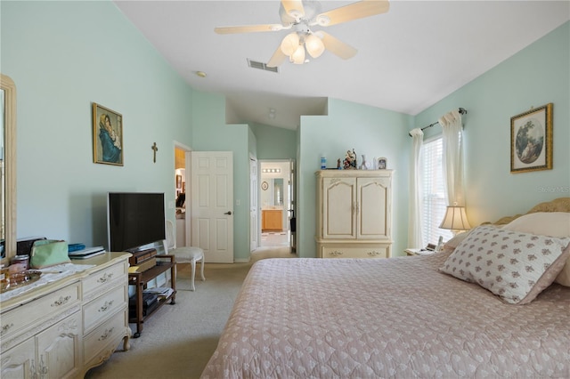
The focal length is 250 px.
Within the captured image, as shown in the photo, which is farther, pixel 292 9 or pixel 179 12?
pixel 179 12

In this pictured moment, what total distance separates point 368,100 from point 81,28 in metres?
3.48

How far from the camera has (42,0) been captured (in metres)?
1.76

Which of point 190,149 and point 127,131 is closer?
point 127,131

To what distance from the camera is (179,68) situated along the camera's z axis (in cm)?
378

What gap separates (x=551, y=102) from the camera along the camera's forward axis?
192 centimetres

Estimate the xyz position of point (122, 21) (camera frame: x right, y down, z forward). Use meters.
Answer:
(-1.70, -1.76, 2.63)

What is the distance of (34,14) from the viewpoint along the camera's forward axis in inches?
66.8

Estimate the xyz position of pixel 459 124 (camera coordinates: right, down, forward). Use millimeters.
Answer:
(1967, -739, 2836)

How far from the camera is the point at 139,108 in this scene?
293 cm

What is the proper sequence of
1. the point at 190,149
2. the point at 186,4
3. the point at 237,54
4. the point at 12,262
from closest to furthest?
1. the point at 12,262
2. the point at 186,4
3. the point at 237,54
4. the point at 190,149

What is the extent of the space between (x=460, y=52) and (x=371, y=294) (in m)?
2.33

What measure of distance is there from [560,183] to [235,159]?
4035mm

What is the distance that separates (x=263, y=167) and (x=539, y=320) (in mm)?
8265

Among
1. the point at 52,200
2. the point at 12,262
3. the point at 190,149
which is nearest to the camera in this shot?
the point at 12,262

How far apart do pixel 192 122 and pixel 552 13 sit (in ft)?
14.8

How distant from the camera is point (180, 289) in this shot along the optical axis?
3260 millimetres

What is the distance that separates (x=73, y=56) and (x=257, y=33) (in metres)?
1.62

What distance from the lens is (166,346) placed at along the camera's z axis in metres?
2.05

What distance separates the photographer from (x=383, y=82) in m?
3.20

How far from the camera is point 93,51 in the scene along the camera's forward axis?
2254 millimetres

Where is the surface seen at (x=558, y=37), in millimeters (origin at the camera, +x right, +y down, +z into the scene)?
(2033, -1127, 1864)

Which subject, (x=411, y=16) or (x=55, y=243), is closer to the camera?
(x=55, y=243)
